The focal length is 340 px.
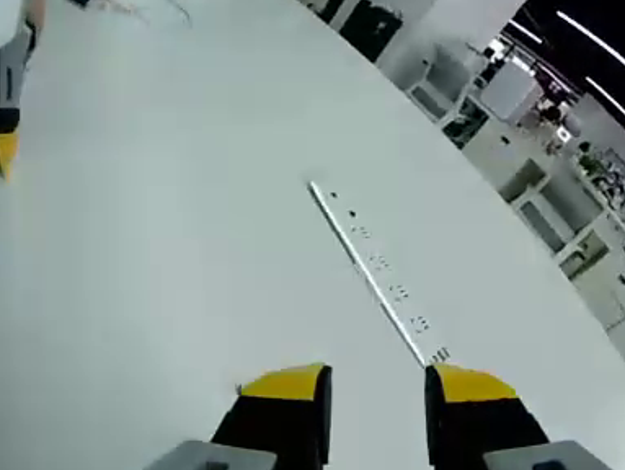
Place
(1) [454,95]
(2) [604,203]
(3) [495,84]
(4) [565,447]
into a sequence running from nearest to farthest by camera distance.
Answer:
1. (4) [565,447]
2. (2) [604,203]
3. (3) [495,84]
4. (1) [454,95]

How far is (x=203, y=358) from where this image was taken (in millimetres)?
236

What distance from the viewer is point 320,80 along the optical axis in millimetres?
743

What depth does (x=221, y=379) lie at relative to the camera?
23.1 centimetres

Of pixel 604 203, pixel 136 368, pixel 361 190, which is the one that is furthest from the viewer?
pixel 604 203

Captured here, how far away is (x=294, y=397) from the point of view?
88mm

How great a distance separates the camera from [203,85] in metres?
0.486

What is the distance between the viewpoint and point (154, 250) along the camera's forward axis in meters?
0.274

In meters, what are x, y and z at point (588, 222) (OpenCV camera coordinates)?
(1.615, -0.055, 1.561)

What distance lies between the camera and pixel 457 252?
0.508 metres

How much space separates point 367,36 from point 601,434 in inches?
114.75

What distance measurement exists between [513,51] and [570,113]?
138.9 centimetres

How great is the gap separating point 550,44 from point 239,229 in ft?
20.486

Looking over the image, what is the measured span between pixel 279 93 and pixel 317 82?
6.96 inches

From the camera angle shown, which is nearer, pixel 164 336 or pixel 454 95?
pixel 164 336

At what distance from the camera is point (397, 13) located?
96.87 inches

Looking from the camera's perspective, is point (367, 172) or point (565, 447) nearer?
point (565, 447)

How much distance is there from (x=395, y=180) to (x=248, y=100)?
0.282 m

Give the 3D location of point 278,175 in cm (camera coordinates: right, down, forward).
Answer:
(-4.4, -7.4, 42.8)

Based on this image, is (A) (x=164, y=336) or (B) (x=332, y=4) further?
(B) (x=332, y=4)

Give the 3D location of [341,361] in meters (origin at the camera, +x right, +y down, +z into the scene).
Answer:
(0.023, 0.111, 0.288)

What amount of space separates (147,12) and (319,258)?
0.684 m

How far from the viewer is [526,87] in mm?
1879
